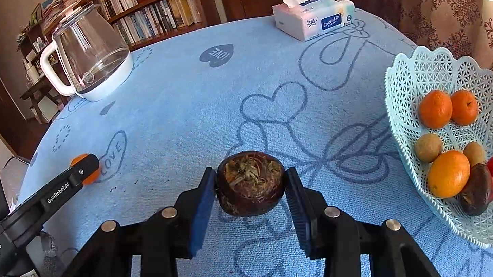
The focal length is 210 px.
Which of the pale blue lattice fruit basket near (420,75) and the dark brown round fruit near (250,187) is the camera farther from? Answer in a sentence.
The pale blue lattice fruit basket is further.

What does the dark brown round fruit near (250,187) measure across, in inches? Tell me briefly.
1.4 inches

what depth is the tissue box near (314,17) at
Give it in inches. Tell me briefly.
Somewhere near 11.5 inches.

